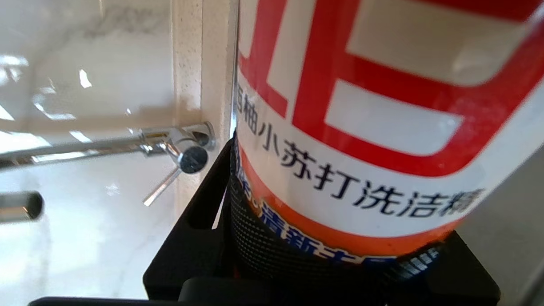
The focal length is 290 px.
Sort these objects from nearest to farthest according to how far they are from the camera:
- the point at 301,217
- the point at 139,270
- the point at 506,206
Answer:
1. the point at 301,217
2. the point at 506,206
3. the point at 139,270

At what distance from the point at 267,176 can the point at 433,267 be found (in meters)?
0.052

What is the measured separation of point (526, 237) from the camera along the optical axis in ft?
1.056

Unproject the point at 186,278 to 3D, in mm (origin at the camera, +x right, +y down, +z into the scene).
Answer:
(-21, 31, 71)

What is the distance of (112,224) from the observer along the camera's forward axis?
1.734ft

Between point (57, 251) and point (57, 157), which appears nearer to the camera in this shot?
point (57, 157)

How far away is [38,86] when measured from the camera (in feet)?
1.304

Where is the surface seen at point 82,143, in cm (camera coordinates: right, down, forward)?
(-26.7, -1.4, 40.9)

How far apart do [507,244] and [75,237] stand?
0.645m

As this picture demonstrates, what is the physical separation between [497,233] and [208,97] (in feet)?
1.477

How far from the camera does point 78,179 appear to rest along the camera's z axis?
46.8 centimetres

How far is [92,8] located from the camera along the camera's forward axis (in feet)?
1.293

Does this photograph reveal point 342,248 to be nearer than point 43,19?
Yes

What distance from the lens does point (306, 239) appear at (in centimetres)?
6.5

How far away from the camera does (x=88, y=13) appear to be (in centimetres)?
39.4

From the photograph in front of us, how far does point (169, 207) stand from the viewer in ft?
1.892

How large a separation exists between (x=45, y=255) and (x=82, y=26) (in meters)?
0.376
